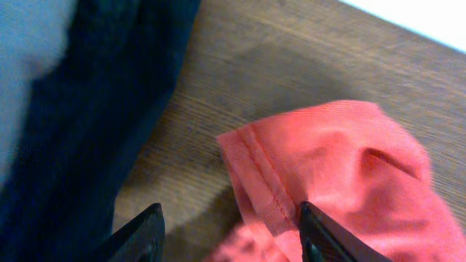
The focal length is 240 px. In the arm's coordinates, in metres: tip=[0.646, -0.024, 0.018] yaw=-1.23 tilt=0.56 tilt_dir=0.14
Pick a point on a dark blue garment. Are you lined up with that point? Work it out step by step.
Dark blue garment: pixel (99, 100)
Spot straight below the gripper: (226, 203)
Gap right in the image: about -0.050 m
Gap up in the image: about 0.044 m
Image right, in the arm's axes = (cos(yaw), sin(yaw)) = (cos(-1.23), sin(-1.23)) = (0.334, -0.942)
Image up, in the arm's axes = (-sin(yaw), cos(yaw)) = (0.942, 0.334)
Move = gap right * image right + gap up * image up = -0.050 * (0.334, -0.942) + 0.044 * (0.942, 0.334) = (0.025, 0.062) m
Target = tip + move = (0.646, -0.024) + (0.025, 0.062) = (0.671, 0.038) m
Length of the move = sqrt(0.025^2 + 0.062^2) = 0.067 m
Lined up (within 0.02 m)? 0.067 >= 0.02, so no
